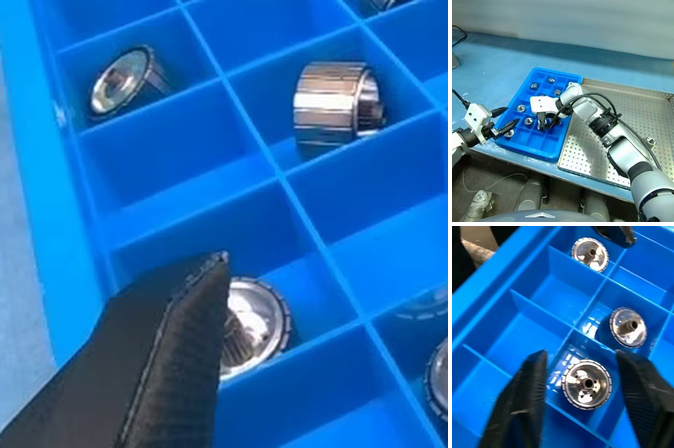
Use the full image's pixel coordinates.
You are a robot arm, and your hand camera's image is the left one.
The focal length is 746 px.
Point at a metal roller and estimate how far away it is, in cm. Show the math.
Pixel: (341, 104)
Edges: (292, 114), (378, 92)
Span in the image = sqrt((378 - 292)**2 + (114 - 92)**2) = 89 px
True span ~ 2.9 cm
Distance = focal length * true span / span in the image = 746 * 2.9 / 89 = 24.3 cm
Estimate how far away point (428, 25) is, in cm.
26.7
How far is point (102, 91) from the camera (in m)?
0.277
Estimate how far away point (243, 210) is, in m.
0.214
